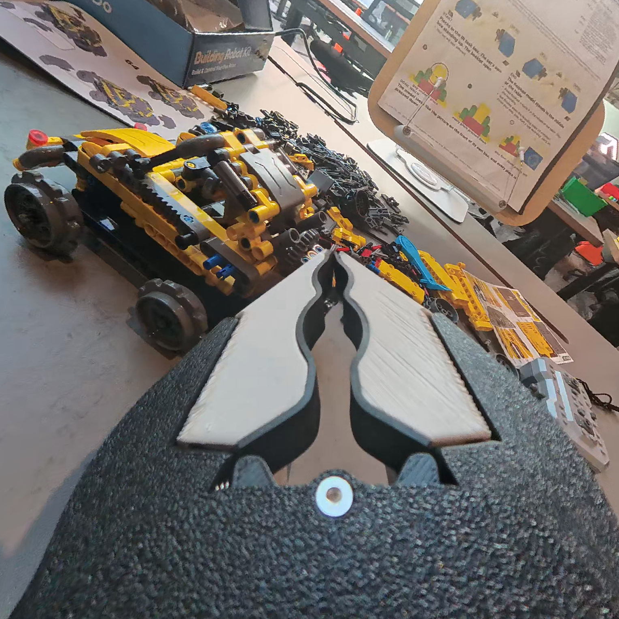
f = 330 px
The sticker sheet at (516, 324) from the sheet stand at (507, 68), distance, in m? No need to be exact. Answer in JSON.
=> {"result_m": 0.38}
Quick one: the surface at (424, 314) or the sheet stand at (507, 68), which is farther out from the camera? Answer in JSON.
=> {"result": "sheet stand at (507, 68)"}
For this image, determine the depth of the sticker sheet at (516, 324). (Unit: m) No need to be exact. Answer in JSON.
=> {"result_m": 0.41}
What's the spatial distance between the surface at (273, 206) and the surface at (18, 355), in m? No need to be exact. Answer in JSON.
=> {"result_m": 0.12}
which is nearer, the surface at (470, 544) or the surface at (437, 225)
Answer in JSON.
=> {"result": "surface at (470, 544)"}
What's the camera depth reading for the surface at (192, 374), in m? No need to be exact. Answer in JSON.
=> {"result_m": 0.08}
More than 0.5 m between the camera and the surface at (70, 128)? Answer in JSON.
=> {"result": false}
